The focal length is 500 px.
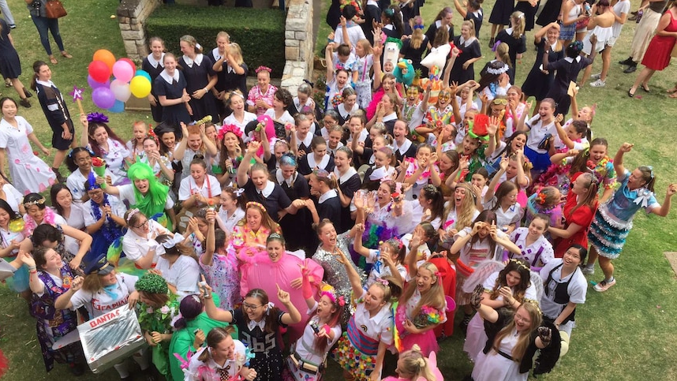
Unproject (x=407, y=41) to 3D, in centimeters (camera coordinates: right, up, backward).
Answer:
(124, 268, -891)

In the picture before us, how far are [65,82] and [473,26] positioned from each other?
301 inches

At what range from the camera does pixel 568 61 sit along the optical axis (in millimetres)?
7674

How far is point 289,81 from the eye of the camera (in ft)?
29.3

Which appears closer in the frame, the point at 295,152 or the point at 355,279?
the point at 355,279

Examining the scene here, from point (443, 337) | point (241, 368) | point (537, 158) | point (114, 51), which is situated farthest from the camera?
point (114, 51)

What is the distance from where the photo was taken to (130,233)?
471cm

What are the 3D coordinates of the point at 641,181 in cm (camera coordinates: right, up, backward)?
(318, 9, -522)

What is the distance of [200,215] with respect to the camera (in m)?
4.70

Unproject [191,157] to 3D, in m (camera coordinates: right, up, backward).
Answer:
(-1.76, 0.40, -5.95)

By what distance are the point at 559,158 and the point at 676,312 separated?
2193 mm

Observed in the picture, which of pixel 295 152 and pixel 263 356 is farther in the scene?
pixel 295 152

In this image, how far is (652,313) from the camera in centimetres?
571

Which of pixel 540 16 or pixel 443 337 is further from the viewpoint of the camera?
pixel 540 16

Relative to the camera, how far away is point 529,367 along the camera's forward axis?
413 cm

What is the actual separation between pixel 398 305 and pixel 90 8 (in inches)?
448

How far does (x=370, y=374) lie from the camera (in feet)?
14.3

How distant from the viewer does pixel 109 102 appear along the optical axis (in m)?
6.74

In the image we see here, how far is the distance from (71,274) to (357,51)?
207 inches

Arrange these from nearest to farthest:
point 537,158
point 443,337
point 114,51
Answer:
point 443,337, point 537,158, point 114,51

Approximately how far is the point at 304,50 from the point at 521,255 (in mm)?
6077

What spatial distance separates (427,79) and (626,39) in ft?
25.2

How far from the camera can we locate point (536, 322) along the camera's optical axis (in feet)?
12.8
